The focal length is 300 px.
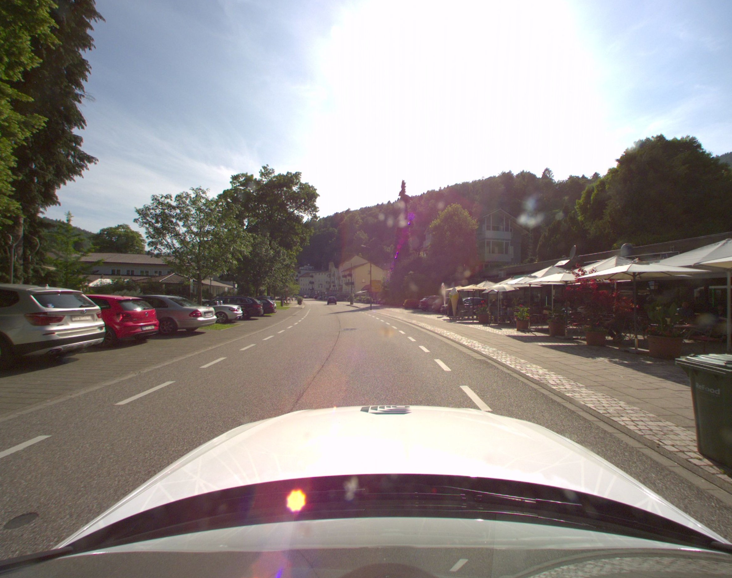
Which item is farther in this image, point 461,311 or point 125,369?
point 461,311

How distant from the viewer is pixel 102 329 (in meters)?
7.67

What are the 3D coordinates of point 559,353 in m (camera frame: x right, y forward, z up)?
(4.92, 7.38, -1.62)

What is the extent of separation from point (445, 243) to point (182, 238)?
30.2 m

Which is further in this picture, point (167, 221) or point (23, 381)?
point (167, 221)

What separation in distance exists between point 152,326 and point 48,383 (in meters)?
4.41

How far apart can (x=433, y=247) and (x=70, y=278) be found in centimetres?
3610

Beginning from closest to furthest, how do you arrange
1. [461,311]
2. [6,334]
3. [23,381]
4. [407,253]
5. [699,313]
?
[23,381]
[6,334]
[699,313]
[461,311]
[407,253]

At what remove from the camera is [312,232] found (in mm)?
44628

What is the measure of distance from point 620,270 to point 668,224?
31077 mm

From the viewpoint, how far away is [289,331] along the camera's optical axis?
13222 mm

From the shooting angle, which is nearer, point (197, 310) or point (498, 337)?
point (498, 337)

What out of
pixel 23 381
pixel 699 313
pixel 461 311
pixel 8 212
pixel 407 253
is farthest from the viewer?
pixel 407 253

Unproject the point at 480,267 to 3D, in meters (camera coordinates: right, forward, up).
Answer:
(16.85, 43.05, 3.14)

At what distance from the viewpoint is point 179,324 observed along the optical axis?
11.4 metres

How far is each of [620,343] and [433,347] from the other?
242 inches

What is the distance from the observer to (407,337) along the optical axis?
10.6 metres

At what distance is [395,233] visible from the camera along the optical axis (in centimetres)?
5425

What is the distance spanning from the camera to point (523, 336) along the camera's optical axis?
10.5 meters

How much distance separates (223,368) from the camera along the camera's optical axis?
6434 millimetres

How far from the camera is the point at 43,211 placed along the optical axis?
65.4 feet

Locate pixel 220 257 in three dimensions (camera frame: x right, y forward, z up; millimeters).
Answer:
(-6643, 14271, 1455)

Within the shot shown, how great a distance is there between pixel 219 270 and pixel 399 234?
40601 mm
